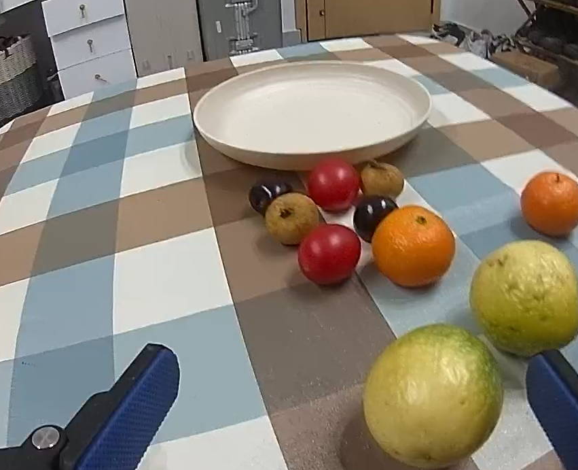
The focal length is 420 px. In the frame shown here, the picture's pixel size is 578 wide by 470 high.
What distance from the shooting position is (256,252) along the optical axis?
0.942 ft

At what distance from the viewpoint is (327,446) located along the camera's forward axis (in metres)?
0.18

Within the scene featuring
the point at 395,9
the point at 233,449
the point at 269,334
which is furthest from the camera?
the point at 395,9

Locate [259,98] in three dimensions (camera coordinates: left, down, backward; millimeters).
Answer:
(38, -160, -477)

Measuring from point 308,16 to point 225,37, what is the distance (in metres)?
0.85

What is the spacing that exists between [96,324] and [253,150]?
0.18 meters

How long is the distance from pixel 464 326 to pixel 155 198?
0.870ft

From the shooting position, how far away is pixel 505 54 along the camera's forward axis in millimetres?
1729

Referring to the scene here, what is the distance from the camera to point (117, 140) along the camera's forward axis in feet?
1.50

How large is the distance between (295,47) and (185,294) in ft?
1.76

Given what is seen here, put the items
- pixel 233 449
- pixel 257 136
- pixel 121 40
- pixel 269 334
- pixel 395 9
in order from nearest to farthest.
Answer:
pixel 233 449
pixel 269 334
pixel 257 136
pixel 121 40
pixel 395 9

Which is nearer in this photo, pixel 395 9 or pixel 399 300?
pixel 399 300

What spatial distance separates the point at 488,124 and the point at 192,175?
314mm

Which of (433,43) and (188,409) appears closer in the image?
(188,409)

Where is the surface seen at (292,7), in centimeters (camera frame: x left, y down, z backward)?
(2.0, -144.2, -239.7)

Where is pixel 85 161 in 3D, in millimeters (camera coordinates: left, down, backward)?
(229, -79, -423)

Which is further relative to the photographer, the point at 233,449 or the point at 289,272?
the point at 289,272

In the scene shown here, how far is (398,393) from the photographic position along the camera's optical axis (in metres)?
0.14

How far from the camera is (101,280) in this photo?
0.911ft

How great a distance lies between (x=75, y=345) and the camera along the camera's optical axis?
235mm

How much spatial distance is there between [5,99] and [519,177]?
2292 millimetres

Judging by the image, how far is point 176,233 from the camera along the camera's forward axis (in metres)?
0.31

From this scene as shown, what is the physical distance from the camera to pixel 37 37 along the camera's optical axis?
68.12 inches
